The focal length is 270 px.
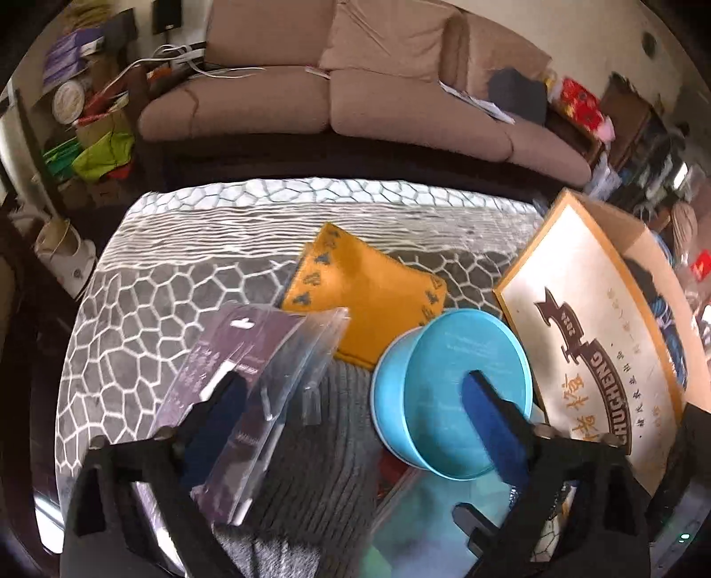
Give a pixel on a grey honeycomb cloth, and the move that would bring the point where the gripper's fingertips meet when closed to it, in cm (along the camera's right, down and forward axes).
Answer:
(147, 320), offset (-20.9, -1.1, 8.7)

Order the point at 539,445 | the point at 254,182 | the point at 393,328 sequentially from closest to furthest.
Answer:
the point at 539,445 → the point at 393,328 → the point at 254,182

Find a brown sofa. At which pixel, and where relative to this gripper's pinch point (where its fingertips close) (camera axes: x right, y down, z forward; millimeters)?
(356, 98), offset (4, -623, 529)

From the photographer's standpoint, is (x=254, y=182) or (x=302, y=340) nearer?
(x=302, y=340)

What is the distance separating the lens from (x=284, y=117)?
0.640 metres

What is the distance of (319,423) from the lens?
166 mm

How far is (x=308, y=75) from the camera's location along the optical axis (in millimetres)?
723

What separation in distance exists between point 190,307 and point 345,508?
223 mm

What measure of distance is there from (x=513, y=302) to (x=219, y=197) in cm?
38.4

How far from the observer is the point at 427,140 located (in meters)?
0.732

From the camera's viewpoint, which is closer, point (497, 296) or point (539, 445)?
point (539, 445)

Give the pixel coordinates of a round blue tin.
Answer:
(449, 391)

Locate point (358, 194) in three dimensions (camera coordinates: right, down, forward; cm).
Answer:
(0.5, -14.1, 36.1)

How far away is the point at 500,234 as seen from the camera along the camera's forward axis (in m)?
0.366

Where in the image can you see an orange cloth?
(365,289)

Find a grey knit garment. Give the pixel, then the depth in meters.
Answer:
[320,463], 0.153 meters

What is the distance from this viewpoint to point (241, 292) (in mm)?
253

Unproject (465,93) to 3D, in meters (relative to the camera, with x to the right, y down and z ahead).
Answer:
(0.520, -0.959, 0.949)

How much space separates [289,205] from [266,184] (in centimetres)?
5.7

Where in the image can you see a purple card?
(249, 383)

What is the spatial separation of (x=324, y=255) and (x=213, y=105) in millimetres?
723

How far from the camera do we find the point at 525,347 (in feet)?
0.791

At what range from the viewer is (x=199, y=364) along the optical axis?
0.524 feet
